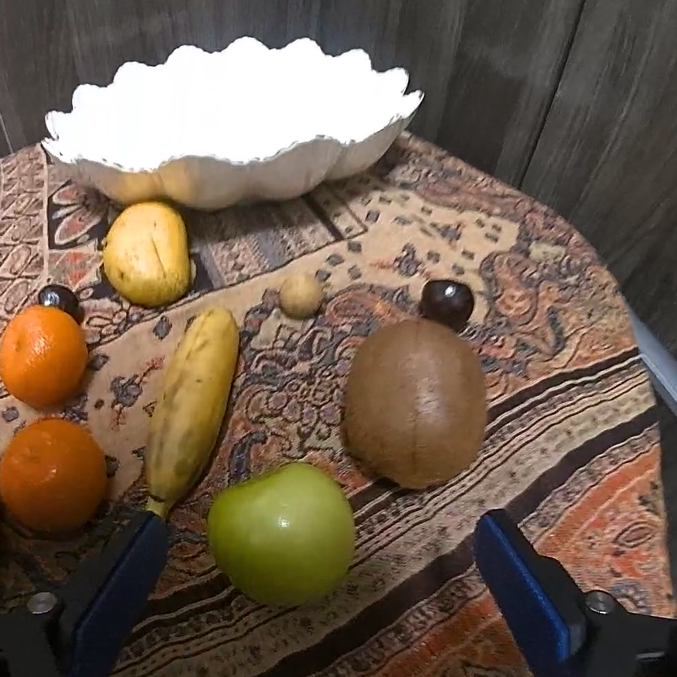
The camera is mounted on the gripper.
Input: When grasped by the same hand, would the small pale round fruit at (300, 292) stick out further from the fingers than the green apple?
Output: no
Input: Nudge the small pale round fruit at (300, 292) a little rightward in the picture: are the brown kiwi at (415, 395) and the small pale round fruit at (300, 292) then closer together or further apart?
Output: closer together
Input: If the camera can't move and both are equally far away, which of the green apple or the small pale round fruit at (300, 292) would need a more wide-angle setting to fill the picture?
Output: the green apple
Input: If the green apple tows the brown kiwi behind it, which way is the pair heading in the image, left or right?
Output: left
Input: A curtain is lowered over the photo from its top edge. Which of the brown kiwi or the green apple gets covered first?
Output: the brown kiwi
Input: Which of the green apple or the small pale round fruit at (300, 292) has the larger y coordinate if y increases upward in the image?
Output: the small pale round fruit
